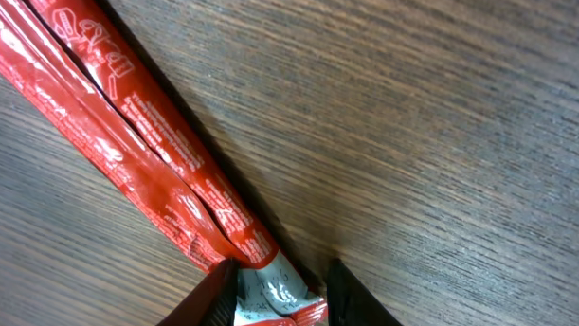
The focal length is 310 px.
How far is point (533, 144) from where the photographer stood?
0.216 feet

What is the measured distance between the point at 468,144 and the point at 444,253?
0.03m

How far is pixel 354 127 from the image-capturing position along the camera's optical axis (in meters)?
0.07

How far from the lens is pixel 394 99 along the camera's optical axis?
0.221 feet

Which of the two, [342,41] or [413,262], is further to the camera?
[413,262]

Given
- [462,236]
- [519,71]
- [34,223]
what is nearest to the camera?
[519,71]

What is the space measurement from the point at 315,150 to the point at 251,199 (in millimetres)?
25

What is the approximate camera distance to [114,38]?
2.78 inches

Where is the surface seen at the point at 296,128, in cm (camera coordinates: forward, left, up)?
(7.5, -0.2, 0.8)

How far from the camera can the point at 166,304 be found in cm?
12.7

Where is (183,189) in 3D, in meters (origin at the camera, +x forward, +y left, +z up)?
(0.082, 0.029, -0.007)

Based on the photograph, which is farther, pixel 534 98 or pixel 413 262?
pixel 413 262

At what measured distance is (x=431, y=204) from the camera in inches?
3.06

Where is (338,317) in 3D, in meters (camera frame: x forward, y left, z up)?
(0.079, -0.013, -0.040)

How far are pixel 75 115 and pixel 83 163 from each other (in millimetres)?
26

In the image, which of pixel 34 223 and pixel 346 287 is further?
pixel 34 223

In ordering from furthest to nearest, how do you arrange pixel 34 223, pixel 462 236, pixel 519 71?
pixel 34 223
pixel 462 236
pixel 519 71

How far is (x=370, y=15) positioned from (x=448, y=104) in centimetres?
2.5

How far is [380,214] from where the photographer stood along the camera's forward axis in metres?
0.08

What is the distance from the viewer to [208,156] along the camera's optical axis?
0.268 feet

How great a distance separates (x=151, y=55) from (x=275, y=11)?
0.109 feet

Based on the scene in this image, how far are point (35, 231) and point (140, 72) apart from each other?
0.10 metres

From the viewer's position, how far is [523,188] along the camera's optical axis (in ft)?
0.23
